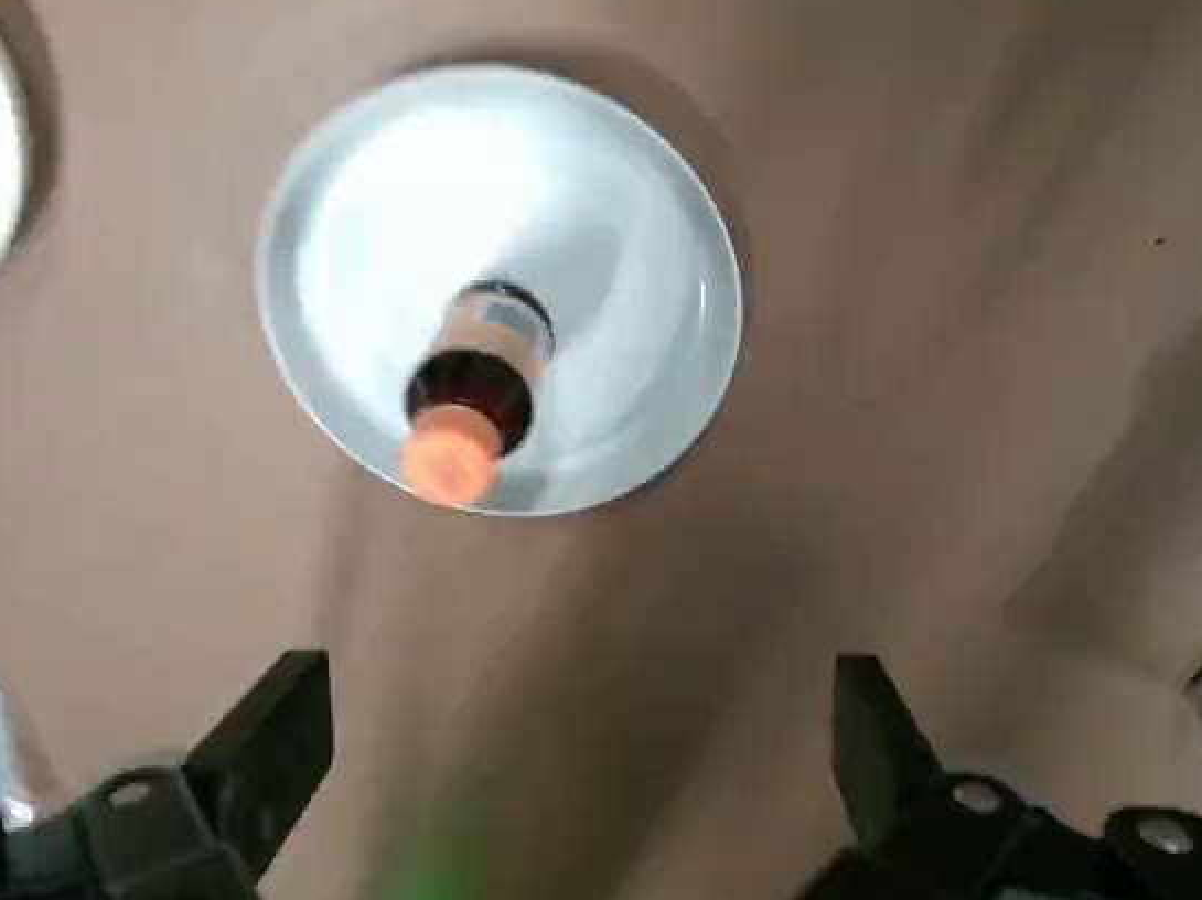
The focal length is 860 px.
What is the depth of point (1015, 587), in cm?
41.5
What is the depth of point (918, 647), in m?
0.43
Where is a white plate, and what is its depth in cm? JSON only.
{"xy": [464, 173], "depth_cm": 31.7}
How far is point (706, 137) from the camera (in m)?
0.32
